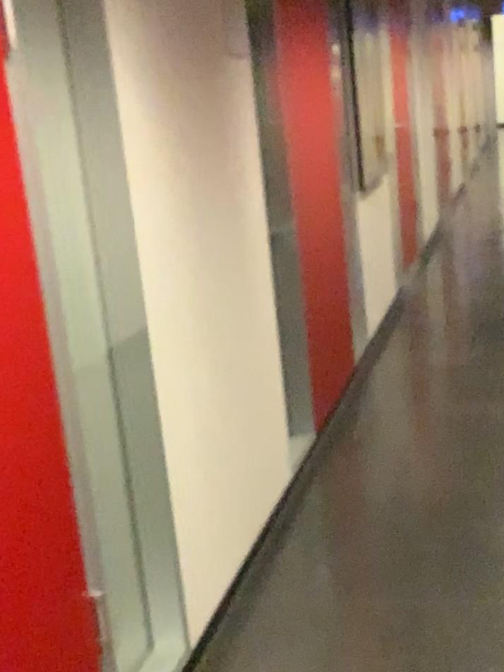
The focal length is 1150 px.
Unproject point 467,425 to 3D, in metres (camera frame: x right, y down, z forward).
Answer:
(0.84, 0.35, 4.49)

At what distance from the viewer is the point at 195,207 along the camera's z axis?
3086 millimetres

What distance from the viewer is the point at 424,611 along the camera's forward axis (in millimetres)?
3025

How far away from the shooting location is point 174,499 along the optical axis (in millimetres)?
2751

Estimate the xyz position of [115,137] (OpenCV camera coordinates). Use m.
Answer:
(-0.30, -0.43, 2.54)

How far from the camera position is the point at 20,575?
1932 millimetres

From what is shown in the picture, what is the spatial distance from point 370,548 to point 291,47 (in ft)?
6.48

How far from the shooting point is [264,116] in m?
3.99

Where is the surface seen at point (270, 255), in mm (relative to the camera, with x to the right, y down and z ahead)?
(61, -274, 3906)

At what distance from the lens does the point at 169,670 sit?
267cm

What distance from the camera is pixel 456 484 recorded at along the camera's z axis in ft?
12.8

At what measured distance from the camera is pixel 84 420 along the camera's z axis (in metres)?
2.55

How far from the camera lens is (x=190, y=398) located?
2.95m
